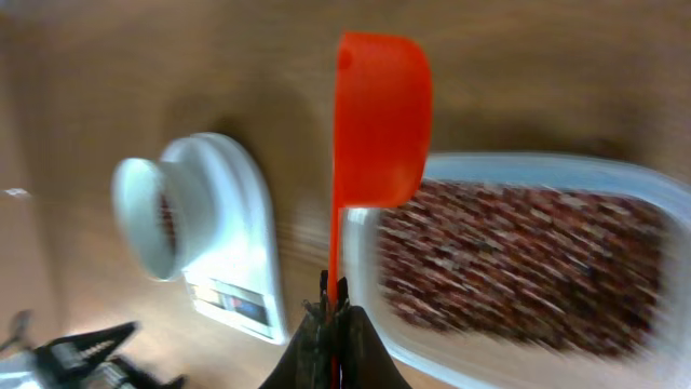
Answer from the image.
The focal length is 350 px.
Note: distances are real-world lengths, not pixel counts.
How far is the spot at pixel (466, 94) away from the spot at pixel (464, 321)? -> distance from the spot at pixel (466, 94) to the spot at pixel (464, 321) is roughly 13.9 cm
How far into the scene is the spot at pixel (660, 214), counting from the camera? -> The z-distance from the camera to the spot at pixel (660, 214) is 15.7 cm.
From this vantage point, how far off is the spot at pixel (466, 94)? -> The spot at pixel (466, 94) appears at a camera distance of 22.3 cm.
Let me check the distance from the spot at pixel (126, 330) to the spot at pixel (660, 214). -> From the spot at pixel (126, 330) to the spot at pixel (660, 214) it is 48.4 cm.
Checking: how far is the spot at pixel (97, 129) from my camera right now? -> The spot at pixel (97, 129) lies at roughly 55.8 cm from the camera.
